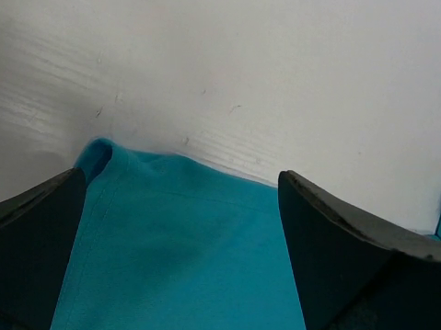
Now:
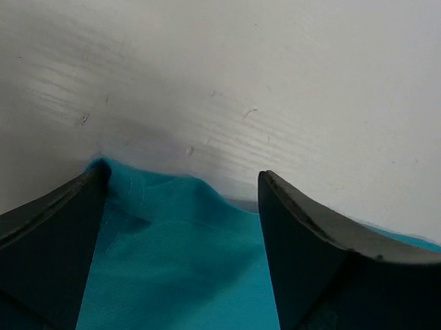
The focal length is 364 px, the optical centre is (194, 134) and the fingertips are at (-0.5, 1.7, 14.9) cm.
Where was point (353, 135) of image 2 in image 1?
[323, 129]
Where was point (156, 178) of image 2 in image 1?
[150, 157]
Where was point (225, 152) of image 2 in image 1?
[215, 142]
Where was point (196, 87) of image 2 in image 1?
[190, 87]
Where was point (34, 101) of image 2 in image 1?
[59, 96]
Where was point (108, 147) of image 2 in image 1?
[117, 135]
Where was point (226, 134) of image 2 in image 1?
[216, 127]
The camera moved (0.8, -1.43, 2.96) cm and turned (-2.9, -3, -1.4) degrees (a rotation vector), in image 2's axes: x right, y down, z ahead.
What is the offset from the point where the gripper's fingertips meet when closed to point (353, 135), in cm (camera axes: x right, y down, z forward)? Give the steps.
Match in image 1: (323, 129)
Lens distortion: small
With the camera's turn undone = (323, 129) rotated by (2.9, 3, 1.4) degrees = (345, 114)
Parallax in y = 114 - 135 = -21 px
Pixels from centre = 114 - 134 = -20 px
Depth = (focal length · move down - pixels from centre · move ahead) / parallax = (364 · (-1.43) - (-20) · 2.96) / (-21) = (-520.52 - (-59.2)) / (-21) = -461.32 / (-21) = 22.0 cm
Right of the camera = (x - centre x) · depth / focal length = (353 - 194) · 22.0 / 364 = 9.6 cm
Down from the camera = (y - centre y) · depth / focal length = (135 - 134) · 22.0 / 364 = 0.1 cm
Offset = (right, down, depth) - fingertips = (9.6, 0.1, 22.0) - (-0.5, 1.7, 14.9) = (10.1, -1.6, 7.1) cm
Between the fingers? no
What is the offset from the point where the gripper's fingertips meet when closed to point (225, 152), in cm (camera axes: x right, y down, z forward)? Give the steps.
Match in image 1: (215, 142)
Lens distortion: small
With the camera's turn undone = (215, 142) rotated by (2.9, 3, 1.4) degrees = (234, 124)
Parallax in y = 124 - 152 = -28 px
Pixels from centre = 124 - 134 = -10 px
Depth = (focal length · move down - pixels from centre · move ahead) / parallax = (364 · (-1.43) - (-10) · 2.96) / (-28) = (-520.52 - (-29.6)) / (-28) = -490.92 / (-28) = 17.5 cm
Right of the camera = (x - centre x) · depth / focal length = (225 - 194) · 17.5 / 364 = 1.5 cm
Down from the camera = (y - centre y) · depth / focal length = (152 - 134) · 17.5 / 364 = 0.9 cm
Offset = (right, down, depth) - fingertips = (1.5, 0.9, 17.5) - (-0.5, 1.7, 14.9) = (2.0, -0.8, 2.6) cm
Between the fingers? no
